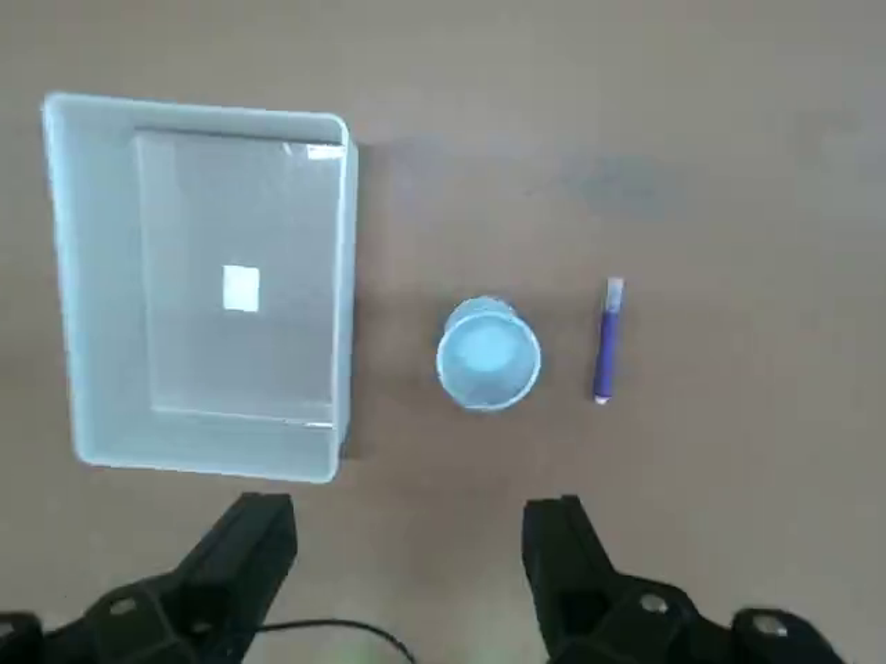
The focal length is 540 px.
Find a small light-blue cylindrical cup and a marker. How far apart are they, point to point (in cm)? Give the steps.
Small light-blue cylindrical cup: at (487, 352), depth ≈ 53.4 cm
Marker: at (604, 372), depth ≈ 56.1 cm
Offset across the image ≈ 12.6 cm
Depth offset = 56.1 - 53.4 = 2.7 cm
Total distance = √(offset across the image² + depth offset²) = √(12.6² + 2.7²) = 12.9 cm
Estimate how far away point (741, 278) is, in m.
0.545
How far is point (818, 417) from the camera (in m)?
0.579
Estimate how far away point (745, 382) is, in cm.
57.1
